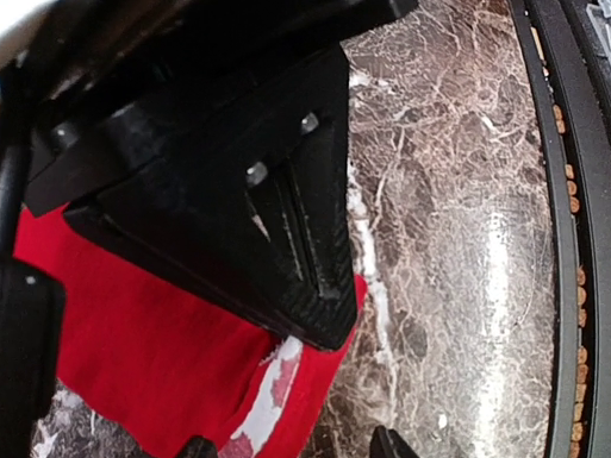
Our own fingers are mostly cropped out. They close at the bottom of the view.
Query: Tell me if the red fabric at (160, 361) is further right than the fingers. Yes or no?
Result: No
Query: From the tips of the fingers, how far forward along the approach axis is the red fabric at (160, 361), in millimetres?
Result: About 53 millimeters
